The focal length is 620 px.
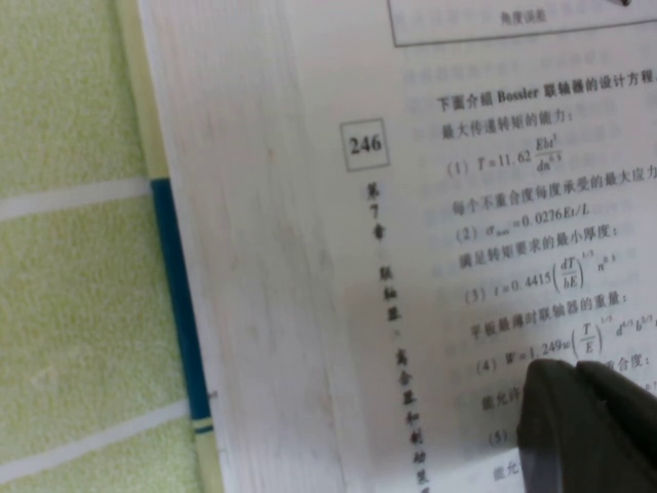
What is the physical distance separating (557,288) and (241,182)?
71 millimetres

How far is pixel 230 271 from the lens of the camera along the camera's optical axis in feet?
0.37

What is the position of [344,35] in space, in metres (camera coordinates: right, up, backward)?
(0.004, 0.041, -0.117)

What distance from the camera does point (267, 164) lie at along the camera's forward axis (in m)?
0.11

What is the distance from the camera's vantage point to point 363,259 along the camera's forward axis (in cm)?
12.0

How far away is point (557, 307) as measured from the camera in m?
0.13

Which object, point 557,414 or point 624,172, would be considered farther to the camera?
point 624,172

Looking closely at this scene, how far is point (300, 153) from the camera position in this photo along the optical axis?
11.5cm

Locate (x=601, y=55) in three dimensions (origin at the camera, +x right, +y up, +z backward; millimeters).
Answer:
(60, 43, -135)

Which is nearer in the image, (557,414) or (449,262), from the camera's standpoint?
(557,414)

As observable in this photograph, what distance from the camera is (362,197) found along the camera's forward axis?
0.12 metres

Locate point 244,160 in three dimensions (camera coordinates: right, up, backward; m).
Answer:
(-0.014, 0.017, -0.112)

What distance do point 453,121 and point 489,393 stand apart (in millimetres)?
56

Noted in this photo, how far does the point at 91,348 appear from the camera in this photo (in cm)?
10.6

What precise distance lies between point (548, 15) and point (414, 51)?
32 millimetres

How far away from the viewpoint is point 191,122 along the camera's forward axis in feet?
0.36

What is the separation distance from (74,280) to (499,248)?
0.269 feet

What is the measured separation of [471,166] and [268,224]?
0.144 ft

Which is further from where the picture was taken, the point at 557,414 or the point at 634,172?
the point at 634,172

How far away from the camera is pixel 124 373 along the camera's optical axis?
109 mm
